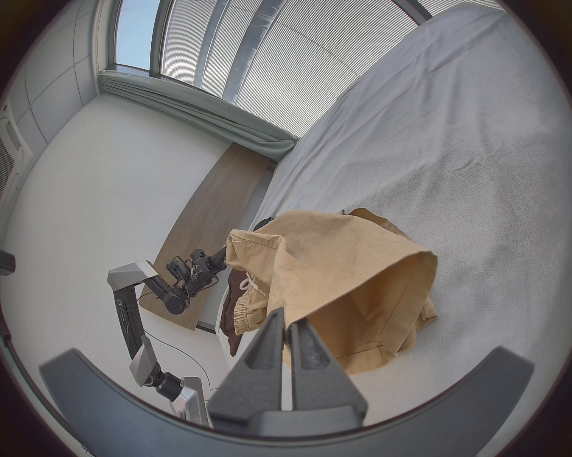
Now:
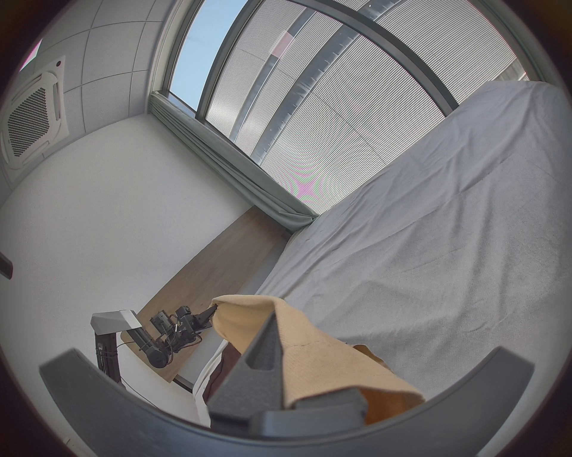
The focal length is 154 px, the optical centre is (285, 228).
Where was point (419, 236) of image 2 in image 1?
[392, 114]
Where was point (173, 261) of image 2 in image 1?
[167, 216]
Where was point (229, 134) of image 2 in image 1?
[192, 82]
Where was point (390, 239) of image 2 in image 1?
[365, 126]
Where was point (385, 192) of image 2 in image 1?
[360, 95]
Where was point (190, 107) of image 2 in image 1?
[142, 69]
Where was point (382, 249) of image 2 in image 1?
[358, 136]
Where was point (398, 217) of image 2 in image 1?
[372, 108]
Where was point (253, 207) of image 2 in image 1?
[232, 144]
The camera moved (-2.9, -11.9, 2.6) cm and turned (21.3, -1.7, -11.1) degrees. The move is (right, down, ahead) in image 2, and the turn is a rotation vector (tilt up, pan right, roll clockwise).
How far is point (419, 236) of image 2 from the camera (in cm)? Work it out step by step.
Match in image 1: (392, 114)
Lens distortion: too large to triangulate
Estimated depth ≈ 29.4 cm
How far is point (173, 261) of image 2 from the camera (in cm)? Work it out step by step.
Match in image 1: (167, 216)
Lens distortion: too large to triangulate
Estimated depth ≈ 88.8 cm
